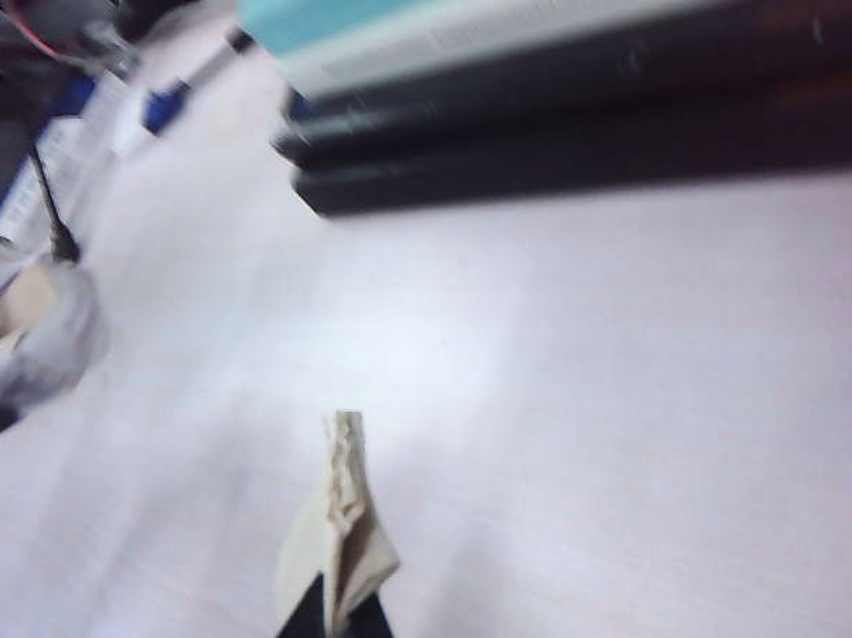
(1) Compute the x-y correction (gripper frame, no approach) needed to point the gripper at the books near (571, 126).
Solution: right: 64 mm / up: 25 mm
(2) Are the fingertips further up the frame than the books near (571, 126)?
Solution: no
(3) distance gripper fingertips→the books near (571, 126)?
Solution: 190 mm
